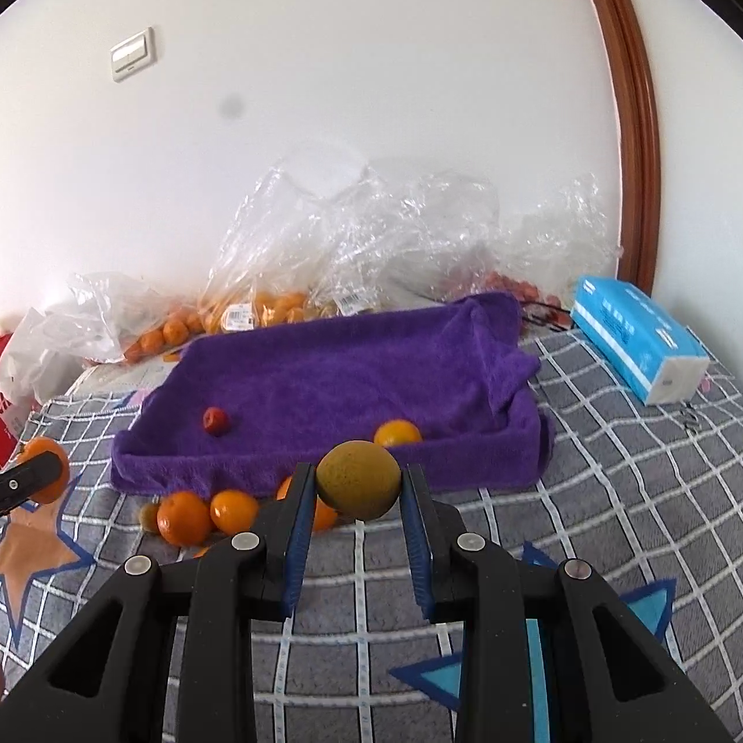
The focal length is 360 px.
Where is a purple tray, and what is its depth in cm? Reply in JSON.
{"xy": [352, 366], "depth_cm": 36.2}
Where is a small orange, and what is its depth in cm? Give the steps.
Pixel: (397, 434)
Edge pixels: (373, 437), (418, 429)
Size in the image = √((418 - 373)² + (437 - 429)²) = 46 px
Physical size ≈ 3.1 cm
Distance from the camera = focal length × physical size / size in the image = 360 × 3.1 / 46 = 24.3 cm
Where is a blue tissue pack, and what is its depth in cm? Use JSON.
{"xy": [639, 337], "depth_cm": 24.5}
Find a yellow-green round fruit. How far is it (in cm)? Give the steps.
Pixel: (359, 480)
Edge pixels: (327, 453), (392, 505)
Size in the image = √((392 - 327)² + (505 - 453)²) = 83 px
Physical size ≈ 2.7 cm
Distance from the camera = focal length × physical size / size in the image = 360 × 2.7 / 83 = 11.7 cm
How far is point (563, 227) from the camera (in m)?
0.390
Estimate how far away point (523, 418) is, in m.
0.232
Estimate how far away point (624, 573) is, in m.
0.143
